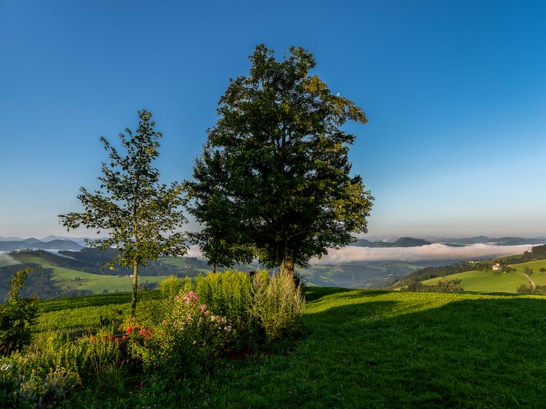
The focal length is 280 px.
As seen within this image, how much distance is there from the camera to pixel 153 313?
375 inches

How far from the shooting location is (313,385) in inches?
224

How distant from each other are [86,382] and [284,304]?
18.6ft

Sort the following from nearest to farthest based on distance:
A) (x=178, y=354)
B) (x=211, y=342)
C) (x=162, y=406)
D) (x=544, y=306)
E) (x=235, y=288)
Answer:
(x=162, y=406)
(x=178, y=354)
(x=211, y=342)
(x=235, y=288)
(x=544, y=306)

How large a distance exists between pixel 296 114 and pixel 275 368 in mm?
14901

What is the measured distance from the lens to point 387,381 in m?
6.07

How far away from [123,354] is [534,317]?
14.6 m

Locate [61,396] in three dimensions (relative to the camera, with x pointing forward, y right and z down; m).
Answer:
(4.88, -3.86, 3.47)

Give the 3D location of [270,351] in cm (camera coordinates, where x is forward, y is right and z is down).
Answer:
(802, -10, 414)

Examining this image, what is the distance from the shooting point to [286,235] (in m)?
18.9

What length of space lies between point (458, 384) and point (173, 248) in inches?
413

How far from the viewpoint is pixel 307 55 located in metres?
19.7

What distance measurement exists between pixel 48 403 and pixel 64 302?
2072 cm

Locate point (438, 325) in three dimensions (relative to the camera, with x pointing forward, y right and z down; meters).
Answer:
(11.07, 6.10, 4.46)

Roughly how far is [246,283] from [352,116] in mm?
14337

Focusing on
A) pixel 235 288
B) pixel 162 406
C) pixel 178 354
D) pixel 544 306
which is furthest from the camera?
pixel 544 306

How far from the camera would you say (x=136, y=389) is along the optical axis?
5.35m

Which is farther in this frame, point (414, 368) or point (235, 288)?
point (235, 288)

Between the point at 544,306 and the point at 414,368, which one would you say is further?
the point at 544,306

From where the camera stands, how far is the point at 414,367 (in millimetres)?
6777

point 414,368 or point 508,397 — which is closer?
point 508,397

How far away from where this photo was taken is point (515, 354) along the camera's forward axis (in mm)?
7875

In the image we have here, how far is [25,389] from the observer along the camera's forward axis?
15.0ft
